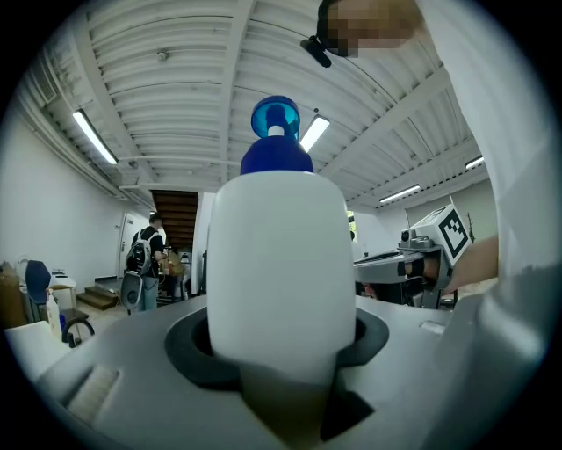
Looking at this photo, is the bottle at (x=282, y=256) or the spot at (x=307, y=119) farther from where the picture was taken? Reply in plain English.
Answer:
My answer is the spot at (x=307, y=119).
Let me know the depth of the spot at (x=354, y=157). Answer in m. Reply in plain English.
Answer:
Its depth is about 2.0 metres.
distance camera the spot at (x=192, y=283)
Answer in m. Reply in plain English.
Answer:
Somewhere near 2.3 metres.
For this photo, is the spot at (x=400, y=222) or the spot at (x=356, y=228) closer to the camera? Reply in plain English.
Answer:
The spot at (x=400, y=222), it seems.
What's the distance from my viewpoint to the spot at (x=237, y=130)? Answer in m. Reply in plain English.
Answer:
It's 1.6 metres away.
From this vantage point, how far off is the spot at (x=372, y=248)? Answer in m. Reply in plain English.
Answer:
Close to 5.0 metres.
